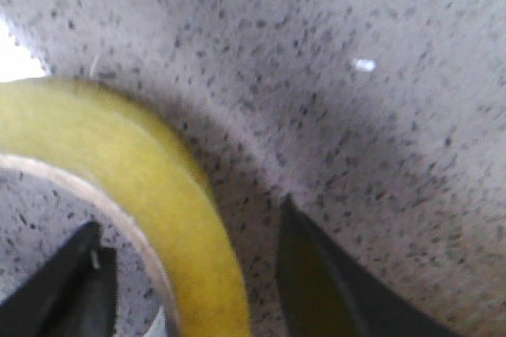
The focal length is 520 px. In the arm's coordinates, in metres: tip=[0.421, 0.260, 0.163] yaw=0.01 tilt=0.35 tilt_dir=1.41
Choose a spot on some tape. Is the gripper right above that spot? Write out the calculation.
Tape: pixel (77, 134)
Going straight down, the gripper lands at: (197, 256)
Gap right in the picture ~ -0.024 m
Gap up in the picture ~ 0.029 m
Picture right, in the arm's axes = (cos(yaw), sin(yaw)) = (cos(0.01), sin(0.01)) = (1.000, 0.010)
Picture up, in the arm's axes = (-sin(yaw), cos(yaw)) = (-0.010, 1.000)
Move = gap right * picture right + gap up * picture up = -0.024 * (1.000, 0.010) + 0.029 * (-0.010, 1.000) = (-0.024, 0.029) m
New position = tip + move = (0.421, 0.260) + (-0.024, 0.029) = (0.397, 0.289) m
Length of the move = sqrt((-0.024)**2 + 0.029**2) = 0.038 m
Lined up (within 0.02 m)? 0.038 >= 0.02, so no
